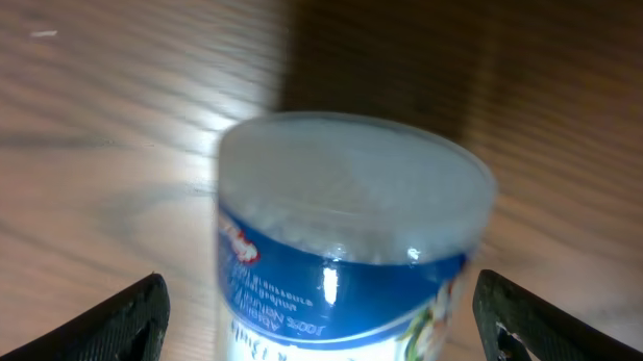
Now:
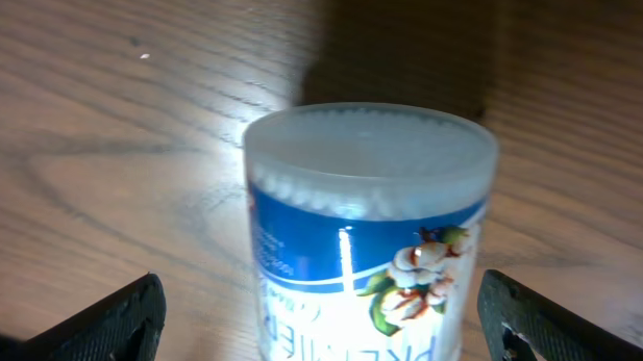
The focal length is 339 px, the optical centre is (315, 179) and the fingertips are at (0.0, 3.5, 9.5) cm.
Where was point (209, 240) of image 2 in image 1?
[140, 245]
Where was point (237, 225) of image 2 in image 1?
[171, 227]
